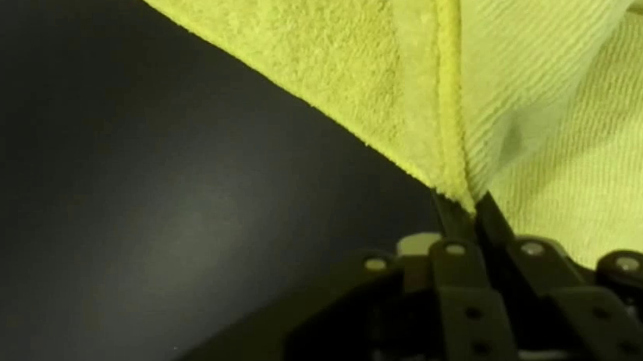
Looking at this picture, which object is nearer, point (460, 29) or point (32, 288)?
point (460, 29)

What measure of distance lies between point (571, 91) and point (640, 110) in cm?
4.3

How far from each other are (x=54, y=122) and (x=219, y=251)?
0.291 ft

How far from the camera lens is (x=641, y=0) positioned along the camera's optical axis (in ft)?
0.551

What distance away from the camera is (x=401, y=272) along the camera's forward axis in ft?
0.414

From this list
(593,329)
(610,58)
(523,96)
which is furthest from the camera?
(610,58)

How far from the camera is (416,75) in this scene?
165 mm

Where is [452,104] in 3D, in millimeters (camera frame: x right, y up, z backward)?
(36, 21, -155)

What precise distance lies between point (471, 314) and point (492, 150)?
0.212 feet

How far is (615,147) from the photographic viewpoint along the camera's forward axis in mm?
178

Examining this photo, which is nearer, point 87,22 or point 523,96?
point 523,96

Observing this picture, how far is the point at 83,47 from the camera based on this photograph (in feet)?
0.767

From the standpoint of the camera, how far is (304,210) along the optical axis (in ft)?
0.804

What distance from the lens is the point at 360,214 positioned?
0.794ft

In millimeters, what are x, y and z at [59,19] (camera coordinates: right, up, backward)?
(-103, 64, -231)

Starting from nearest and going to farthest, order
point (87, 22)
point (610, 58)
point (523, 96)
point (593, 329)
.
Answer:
point (593, 329)
point (523, 96)
point (610, 58)
point (87, 22)

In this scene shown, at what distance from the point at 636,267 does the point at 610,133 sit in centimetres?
7.4

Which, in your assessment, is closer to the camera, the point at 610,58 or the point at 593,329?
the point at 593,329

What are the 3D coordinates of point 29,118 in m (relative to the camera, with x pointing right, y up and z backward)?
(-0.124, 0.027, -0.251)

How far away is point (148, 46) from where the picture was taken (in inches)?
8.97

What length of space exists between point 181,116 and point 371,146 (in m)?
0.079

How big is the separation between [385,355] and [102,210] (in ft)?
0.586

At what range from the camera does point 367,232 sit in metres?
0.245
